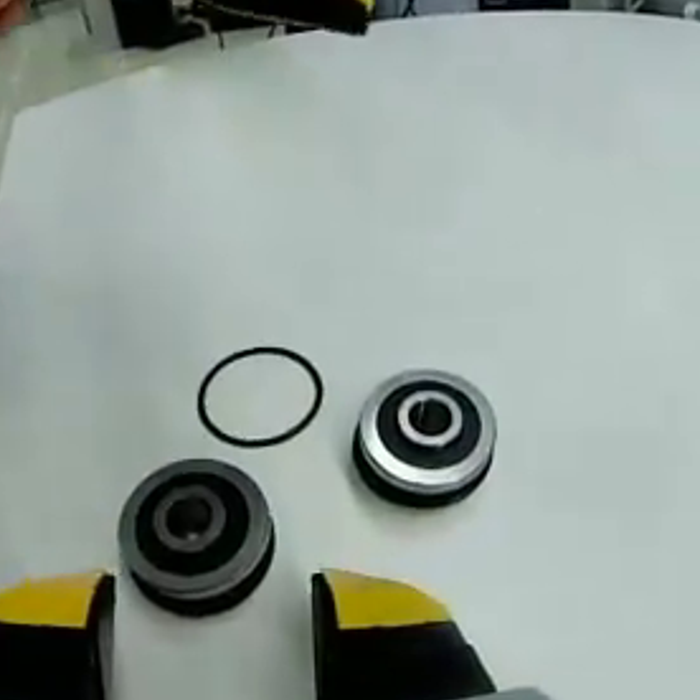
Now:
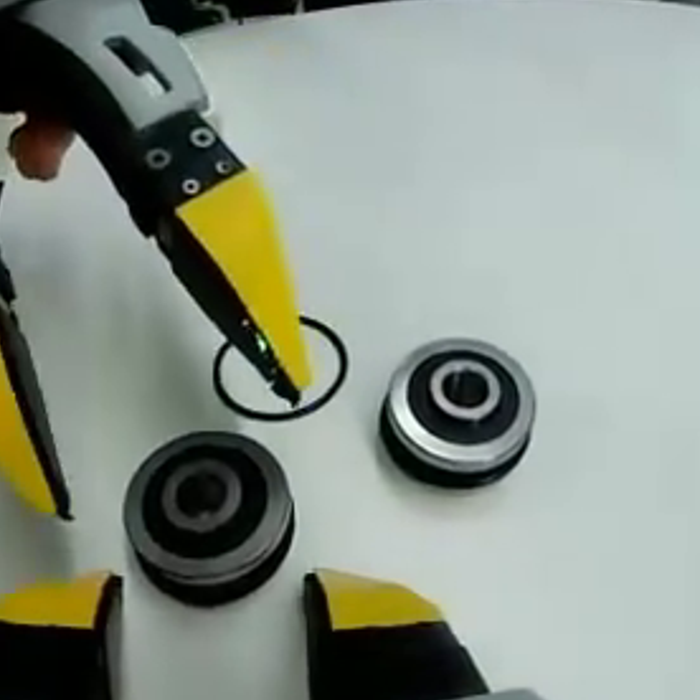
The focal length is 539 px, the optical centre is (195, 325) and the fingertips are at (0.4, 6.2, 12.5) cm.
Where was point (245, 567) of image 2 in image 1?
[231, 581]
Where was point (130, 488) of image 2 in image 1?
[124, 511]
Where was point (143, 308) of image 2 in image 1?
[128, 341]
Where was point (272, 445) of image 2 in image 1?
[253, 470]
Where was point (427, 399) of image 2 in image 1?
[395, 428]
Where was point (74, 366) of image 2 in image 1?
[65, 394]
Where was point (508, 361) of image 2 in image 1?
[471, 390]
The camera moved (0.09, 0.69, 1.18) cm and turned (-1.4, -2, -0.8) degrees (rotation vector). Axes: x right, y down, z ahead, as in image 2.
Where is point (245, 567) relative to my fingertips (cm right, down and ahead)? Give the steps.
Match in image 1: (231, 581)
Lens distortion: too large to triangulate
Depth by eye ≈ 11.5 cm
Right of the camera ≈ 1.2 cm
Down from the camera ≈ 5.6 cm
Offset = (right, down, depth) - fingertips = (1.2, 5.6, 11.5) - (0.4, 6.2, 12.5) = (0.8, -0.6, -1.0) cm
Between the fingers? yes
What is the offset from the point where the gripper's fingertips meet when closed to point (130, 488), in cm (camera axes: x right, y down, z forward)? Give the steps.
Match in image 1: (124, 511)
Lens distortion: too large to triangulate
Depth by eye ≈ 13.4 cm
Right of the camera ≈ -1.7 cm
Down from the camera ≈ 4.2 cm
Offset = (right, down, depth) - fingertips = (-1.7, 4.2, 13.4) - (0.4, 6.2, 12.5) = (-2.1, -2.0, 0.9) cm
Between the fingers? no
